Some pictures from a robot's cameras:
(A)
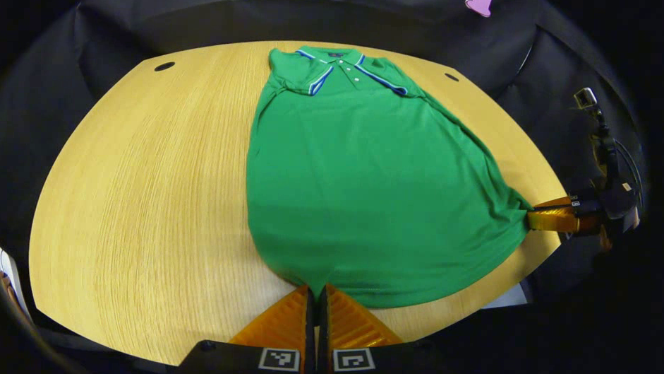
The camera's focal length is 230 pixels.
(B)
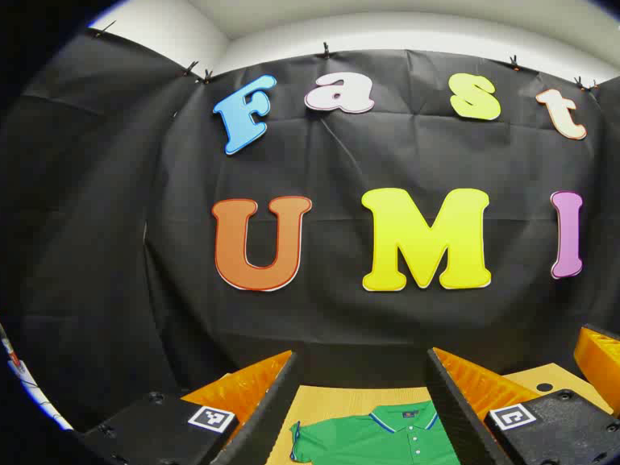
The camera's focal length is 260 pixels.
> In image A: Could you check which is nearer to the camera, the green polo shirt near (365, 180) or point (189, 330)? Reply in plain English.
Point (189, 330) is the nearer one.
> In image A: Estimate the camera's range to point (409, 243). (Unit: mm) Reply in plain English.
About 183mm.
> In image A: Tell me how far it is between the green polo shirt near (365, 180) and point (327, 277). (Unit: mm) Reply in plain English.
Roughly 109mm.
